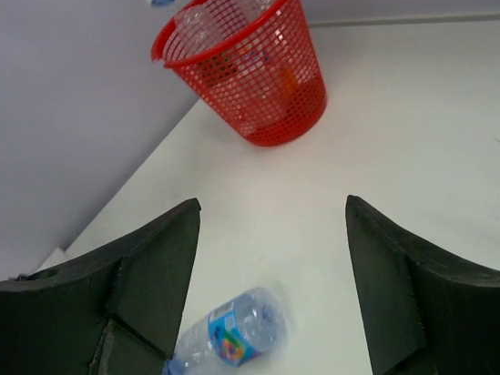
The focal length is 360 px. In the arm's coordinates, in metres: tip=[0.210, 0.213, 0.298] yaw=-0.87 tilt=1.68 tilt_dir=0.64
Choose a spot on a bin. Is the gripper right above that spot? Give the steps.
Bin: pixel (256, 56)
Going straight down, the gripper lands: below the image
Error right in the image ≈ -0.074 m
Error up in the image ≈ 0.341 m
Image right, in the arm's axes = (cos(yaw), sin(yaw)) = (cos(-0.87), sin(-0.87)) = (0.645, -0.764)
Image up, in the arm's axes = (-sin(yaw), cos(yaw)) = (0.764, 0.645)
Move = error right * image right + error up * image up = -0.074 * (0.645, -0.764) + 0.341 * (0.764, 0.645) = (0.213, 0.276) m
Goal = tip + move = (0.210, 0.213) + (0.213, 0.276) = (0.423, 0.489) m
Distance to move = sqrt(0.213^2 + 0.276^2) = 0.349 m
Lined up (within 0.02 m)? 0.349 >= 0.02, so no
